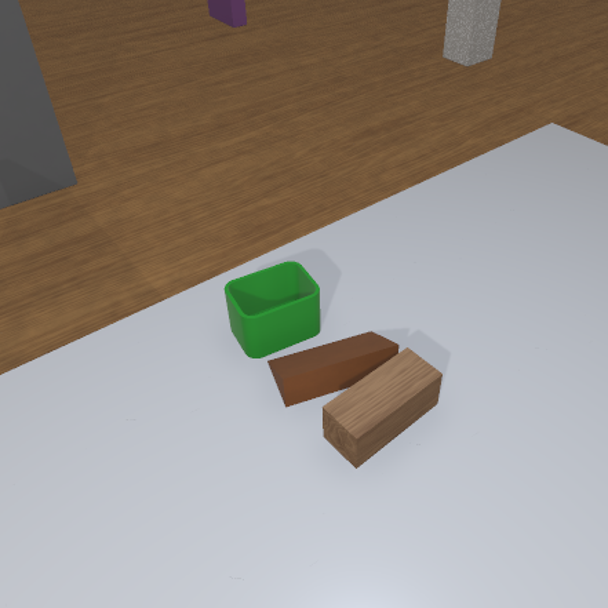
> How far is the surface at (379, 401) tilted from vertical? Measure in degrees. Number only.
90
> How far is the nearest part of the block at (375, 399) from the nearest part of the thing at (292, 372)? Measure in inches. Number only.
0.4
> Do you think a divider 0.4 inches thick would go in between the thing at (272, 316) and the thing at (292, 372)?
no
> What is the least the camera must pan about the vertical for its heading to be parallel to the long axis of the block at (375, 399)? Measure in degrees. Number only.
54
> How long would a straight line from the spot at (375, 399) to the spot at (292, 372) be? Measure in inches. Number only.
3.7
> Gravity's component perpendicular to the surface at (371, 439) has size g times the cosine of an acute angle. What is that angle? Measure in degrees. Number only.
89
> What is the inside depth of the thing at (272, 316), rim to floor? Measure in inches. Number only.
2.3
